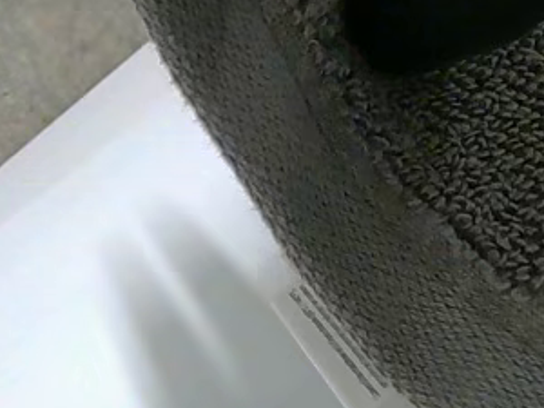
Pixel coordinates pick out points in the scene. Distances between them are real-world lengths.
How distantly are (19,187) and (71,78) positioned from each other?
12.4 centimetres

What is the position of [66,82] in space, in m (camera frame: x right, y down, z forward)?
(-0.165, -0.098, 0.563)

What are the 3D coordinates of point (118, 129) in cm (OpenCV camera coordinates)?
(-9.6, -4.7, 44.2)

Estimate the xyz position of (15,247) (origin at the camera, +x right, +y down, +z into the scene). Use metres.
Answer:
(-0.138, 0.023, 0.383)

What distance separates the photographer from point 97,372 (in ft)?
0.867

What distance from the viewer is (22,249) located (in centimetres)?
37.6

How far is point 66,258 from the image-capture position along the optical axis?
343mm

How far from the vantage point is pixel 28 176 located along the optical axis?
48.8cm

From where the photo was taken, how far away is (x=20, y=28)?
53.6 cm

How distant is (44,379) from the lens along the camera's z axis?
28.0 centimetres

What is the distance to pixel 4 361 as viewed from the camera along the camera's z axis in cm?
30.7

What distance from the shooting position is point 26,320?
1.048 feet

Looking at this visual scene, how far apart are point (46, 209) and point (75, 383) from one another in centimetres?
15.5

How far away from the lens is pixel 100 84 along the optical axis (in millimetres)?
564
